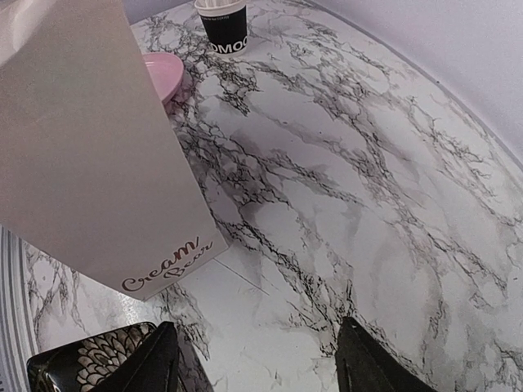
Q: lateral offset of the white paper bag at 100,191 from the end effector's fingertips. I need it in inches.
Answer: 3.3in to the left
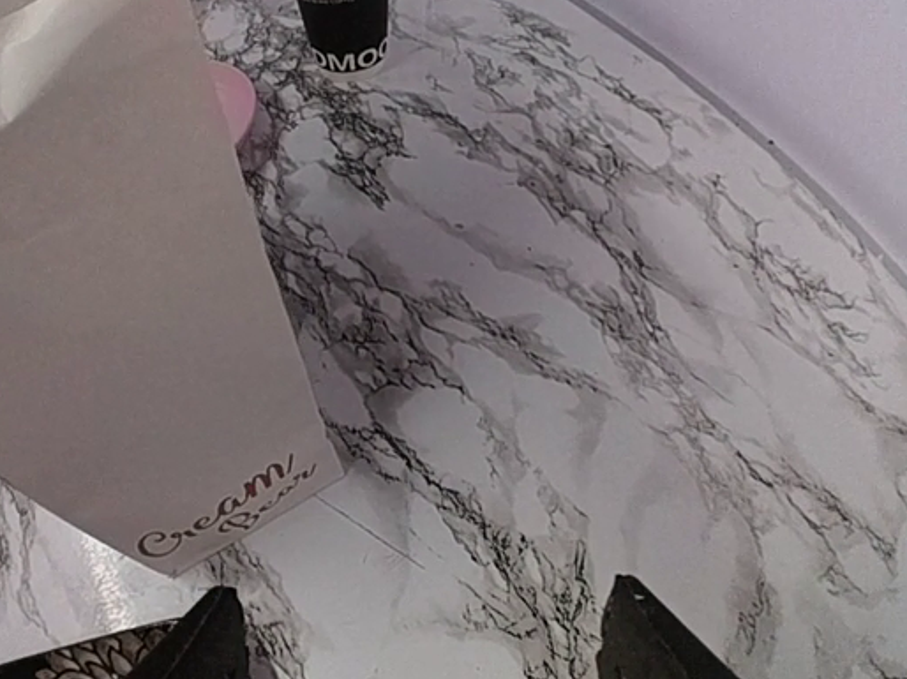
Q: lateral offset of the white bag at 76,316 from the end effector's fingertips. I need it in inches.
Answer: 3.4in to the left
